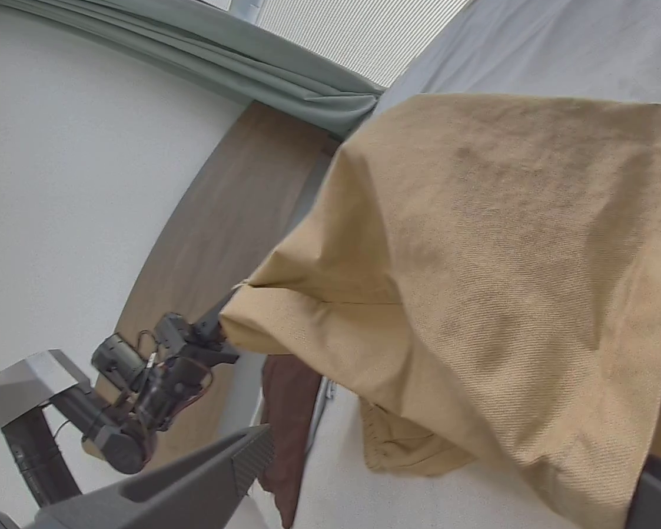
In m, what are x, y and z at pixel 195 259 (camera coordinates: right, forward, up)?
(-0.461, 1.038, 0.019)

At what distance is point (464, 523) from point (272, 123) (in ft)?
4.870

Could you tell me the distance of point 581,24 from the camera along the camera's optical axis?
0.705 ft

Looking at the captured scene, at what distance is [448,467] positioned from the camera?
0.631ft

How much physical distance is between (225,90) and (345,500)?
155.7 centimetres

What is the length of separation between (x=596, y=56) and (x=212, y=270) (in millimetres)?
1094

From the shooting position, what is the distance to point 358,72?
1.192 metres

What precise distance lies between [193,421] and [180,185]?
819 mm

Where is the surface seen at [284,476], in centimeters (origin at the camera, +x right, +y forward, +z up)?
(-9.7, 46.3, -35.3)

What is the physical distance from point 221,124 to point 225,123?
0.019 meters

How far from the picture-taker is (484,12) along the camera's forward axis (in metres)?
0.540

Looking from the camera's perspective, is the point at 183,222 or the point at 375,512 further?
the point at 183,222

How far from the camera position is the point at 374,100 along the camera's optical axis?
1.178 meters

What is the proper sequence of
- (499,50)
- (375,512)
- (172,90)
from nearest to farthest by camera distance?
1. (375,512)
2. (499,50)
3. (172,90)

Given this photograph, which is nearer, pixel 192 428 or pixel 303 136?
pixel 192 428

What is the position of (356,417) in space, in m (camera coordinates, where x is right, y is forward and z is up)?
(0.025, 0.357, -0.190)

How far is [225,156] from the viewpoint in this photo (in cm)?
121.4

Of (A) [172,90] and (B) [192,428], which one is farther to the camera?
(A) [172,90]

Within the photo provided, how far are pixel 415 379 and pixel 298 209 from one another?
109.7 cm

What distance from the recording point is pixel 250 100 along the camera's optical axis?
1353 millimetres

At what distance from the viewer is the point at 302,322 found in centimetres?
26.5

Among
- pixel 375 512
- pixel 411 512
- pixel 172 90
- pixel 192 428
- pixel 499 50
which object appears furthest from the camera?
pixel 172 90

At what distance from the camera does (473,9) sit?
2.066 ft
